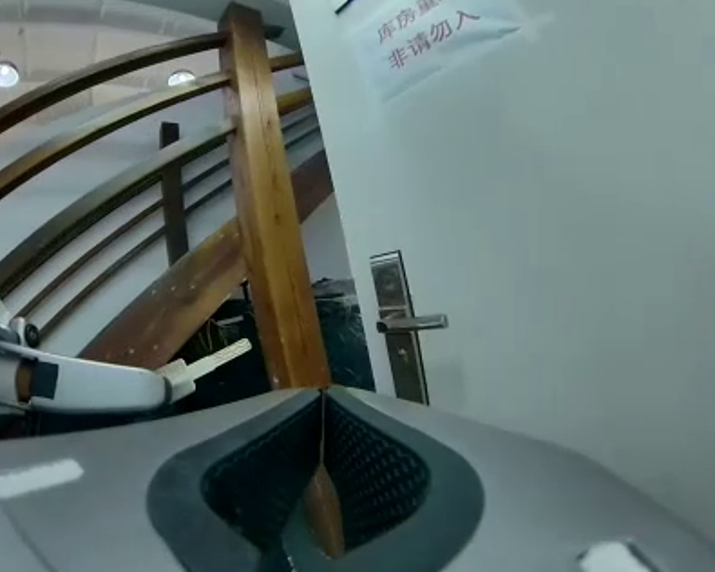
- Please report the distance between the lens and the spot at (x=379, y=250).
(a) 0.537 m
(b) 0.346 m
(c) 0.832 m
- a
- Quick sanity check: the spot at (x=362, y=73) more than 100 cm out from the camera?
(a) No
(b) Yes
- a
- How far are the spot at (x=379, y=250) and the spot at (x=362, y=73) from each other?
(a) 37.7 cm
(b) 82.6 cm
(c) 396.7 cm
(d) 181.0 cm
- a
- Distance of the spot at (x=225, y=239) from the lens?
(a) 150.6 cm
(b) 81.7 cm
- b
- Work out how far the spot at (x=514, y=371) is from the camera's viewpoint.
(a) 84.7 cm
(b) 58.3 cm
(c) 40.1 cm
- c
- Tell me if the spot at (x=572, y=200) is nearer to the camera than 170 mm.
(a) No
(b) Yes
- a
